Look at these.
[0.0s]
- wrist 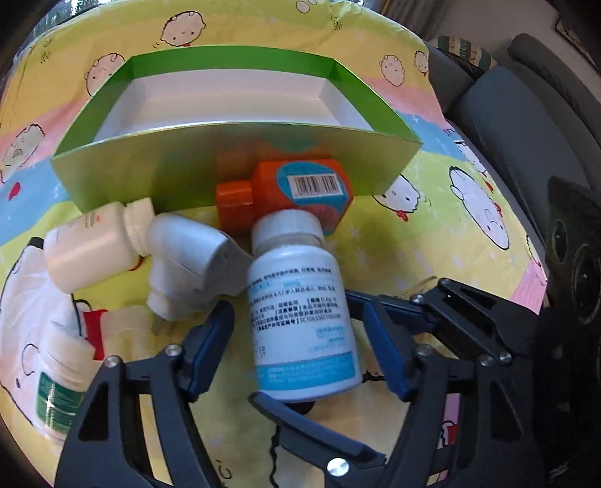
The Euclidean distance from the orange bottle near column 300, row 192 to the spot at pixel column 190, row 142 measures 6.9 cm.
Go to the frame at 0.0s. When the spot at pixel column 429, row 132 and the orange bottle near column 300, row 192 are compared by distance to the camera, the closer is the orange bottle near column 300, row 192.
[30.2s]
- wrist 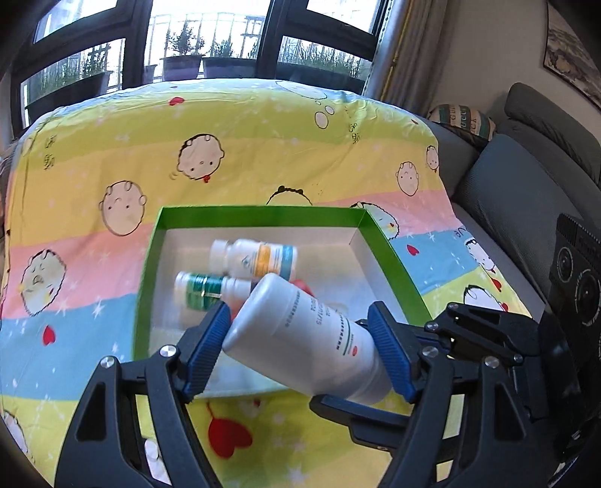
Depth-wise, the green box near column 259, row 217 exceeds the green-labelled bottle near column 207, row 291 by 6.6 cm.
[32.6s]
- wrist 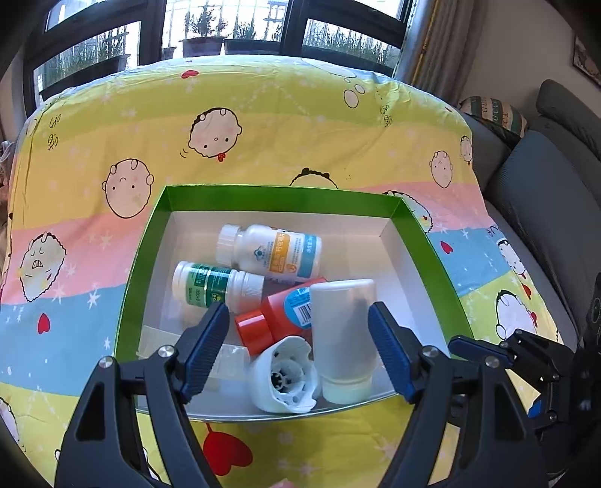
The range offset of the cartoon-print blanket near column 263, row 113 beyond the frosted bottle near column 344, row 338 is 15.7 cm.
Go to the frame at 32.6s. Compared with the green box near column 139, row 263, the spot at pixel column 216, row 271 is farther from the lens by 4.2 cm.
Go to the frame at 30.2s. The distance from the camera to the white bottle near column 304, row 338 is 8.4 cm.
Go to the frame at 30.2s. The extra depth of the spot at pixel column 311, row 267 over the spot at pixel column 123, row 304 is 10.9 cm.
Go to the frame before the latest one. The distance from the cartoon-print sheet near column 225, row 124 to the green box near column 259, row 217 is 17.1 cm.
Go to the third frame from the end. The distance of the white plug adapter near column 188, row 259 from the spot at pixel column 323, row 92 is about 31.2 cm.
